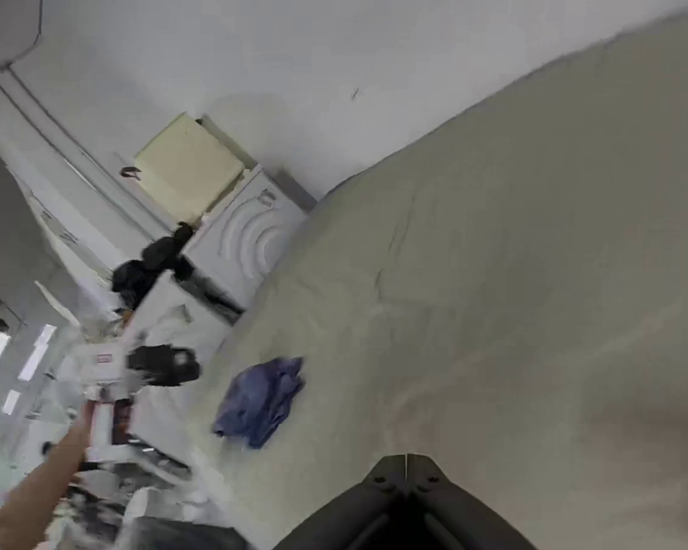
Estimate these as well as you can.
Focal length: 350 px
Operator: Does the surface at <348, 281> fall at a range of less than 100 cm from the camera? Yes or no?
Robot: yes
Operator: is the surface at <273, 349> more distant from the lens than the surface at <304, 174>
Yes or no?
Robot: no
Operator: Camera distance of the surface at <430, 338>?
Robot: 38.9 cm
Operator: Quick one: depth of the surface at <281, 111>?
Robot: 141.6 cm
